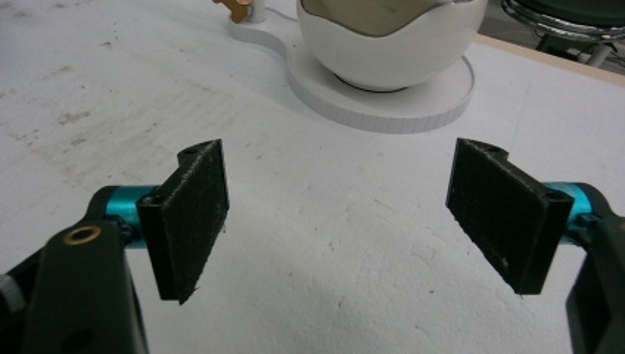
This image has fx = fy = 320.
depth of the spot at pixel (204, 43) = 13 inches
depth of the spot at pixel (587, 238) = 3 inches
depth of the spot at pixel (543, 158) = 9 inches
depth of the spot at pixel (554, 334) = 6 inches
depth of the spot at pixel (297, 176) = 8 inches
